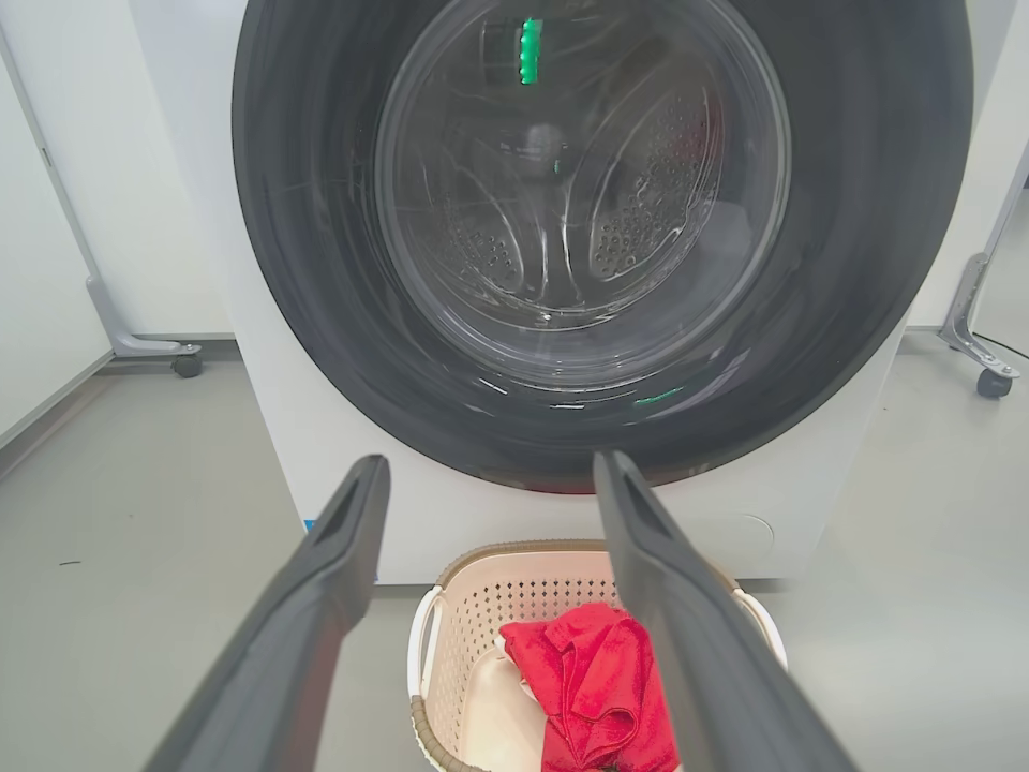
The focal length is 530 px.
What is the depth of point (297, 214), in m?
0.35
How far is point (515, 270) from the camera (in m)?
0.41
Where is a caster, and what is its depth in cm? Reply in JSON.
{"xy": [995, 384], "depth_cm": 97.9}
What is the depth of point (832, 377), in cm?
36.4
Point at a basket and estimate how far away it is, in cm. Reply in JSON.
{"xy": [513, 582], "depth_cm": 48.4}
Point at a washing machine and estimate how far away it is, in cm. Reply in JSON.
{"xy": [571, 212], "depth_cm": 38.7}
